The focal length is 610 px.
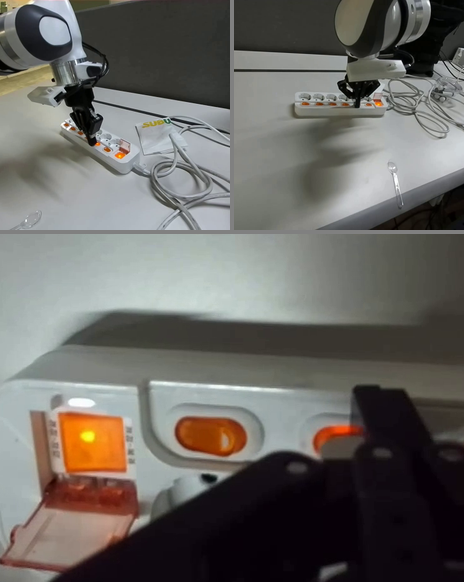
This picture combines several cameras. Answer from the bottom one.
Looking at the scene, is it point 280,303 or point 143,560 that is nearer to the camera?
point 143,560

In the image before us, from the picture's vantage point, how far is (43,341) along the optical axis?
0.231 m

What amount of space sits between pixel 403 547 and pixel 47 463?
0.140m

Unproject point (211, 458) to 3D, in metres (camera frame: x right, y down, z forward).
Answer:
(-0.006, 0.015, 0.186)

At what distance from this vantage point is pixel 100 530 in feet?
0.629

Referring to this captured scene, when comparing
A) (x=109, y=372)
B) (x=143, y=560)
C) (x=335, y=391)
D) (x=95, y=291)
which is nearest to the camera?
(x=143, y=560)

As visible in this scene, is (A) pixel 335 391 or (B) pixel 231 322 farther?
(B) pixel 231 322

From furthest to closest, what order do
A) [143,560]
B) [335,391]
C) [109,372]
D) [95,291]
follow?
[95,291] > [109,372] > [335,391] > [143,560]

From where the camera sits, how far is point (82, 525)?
194mm

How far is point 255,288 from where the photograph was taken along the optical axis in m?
0.205

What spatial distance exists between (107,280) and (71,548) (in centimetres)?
9.1

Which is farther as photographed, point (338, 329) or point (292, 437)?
point (338, 329)

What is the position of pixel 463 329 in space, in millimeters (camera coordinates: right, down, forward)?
(76, -26, 195)

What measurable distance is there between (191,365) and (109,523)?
2.14 inches

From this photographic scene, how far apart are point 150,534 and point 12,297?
153mm

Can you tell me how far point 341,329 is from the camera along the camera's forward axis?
0.669ft

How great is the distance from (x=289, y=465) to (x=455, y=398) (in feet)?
0.209

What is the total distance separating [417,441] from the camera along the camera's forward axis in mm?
136

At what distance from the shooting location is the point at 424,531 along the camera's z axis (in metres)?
0.095

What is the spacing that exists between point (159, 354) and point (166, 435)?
2.9 centimetres

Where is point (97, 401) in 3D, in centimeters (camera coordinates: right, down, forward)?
(-4.0, -0.2, 18.7)

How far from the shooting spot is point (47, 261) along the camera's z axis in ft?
0.715

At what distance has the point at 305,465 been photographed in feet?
0.398
